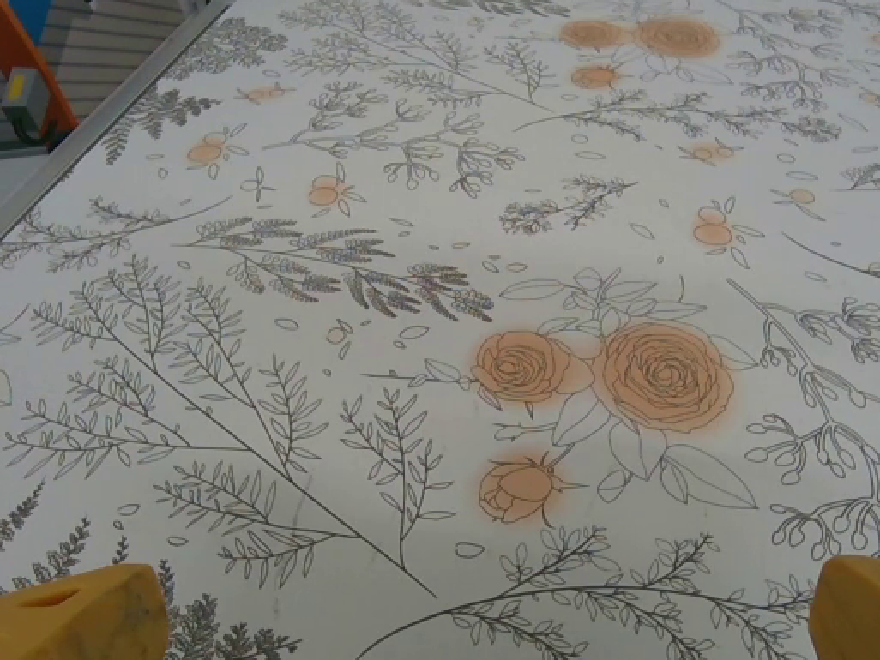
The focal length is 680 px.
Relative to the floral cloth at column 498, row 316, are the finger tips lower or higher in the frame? Lower.
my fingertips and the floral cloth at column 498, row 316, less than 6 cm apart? No.
